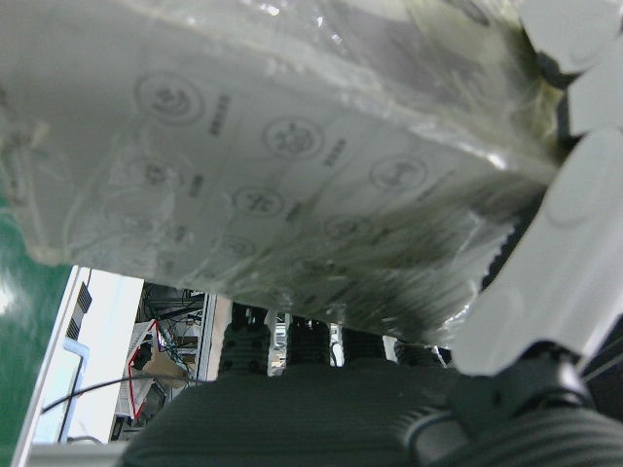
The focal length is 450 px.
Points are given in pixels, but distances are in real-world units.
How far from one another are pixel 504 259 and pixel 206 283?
0.072m

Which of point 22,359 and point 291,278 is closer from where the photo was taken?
point 291,278

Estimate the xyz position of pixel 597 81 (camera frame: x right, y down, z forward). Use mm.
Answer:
(46, -25, 73)

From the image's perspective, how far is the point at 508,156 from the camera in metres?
0.079

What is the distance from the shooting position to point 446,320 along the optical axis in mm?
131

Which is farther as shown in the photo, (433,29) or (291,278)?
(291,278)

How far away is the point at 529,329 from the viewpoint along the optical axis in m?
0.068

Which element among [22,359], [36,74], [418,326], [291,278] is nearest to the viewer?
[36,74]

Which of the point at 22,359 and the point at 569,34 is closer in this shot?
the point at 569,34

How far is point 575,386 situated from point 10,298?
0.293 metres

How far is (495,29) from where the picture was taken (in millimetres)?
93

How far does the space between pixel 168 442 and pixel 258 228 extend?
4.4cm

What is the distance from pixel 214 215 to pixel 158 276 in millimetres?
33

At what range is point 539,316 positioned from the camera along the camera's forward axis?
2.65 inches

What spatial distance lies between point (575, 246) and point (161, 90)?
67mm

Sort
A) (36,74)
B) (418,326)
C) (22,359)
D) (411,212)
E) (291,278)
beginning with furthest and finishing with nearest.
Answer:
(22,359) > (418,326) > (291,278) > (411,212) > (36,74)

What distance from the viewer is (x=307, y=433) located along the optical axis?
0.079m

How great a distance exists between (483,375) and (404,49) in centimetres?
5.7

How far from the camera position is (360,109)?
72 mm

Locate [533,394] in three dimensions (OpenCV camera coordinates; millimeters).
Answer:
(33, 23, 66)

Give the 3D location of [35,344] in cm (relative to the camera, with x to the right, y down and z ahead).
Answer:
(-17.9, 7.0, 29.1)

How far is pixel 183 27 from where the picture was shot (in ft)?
0.208

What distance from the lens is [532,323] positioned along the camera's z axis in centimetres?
6.8
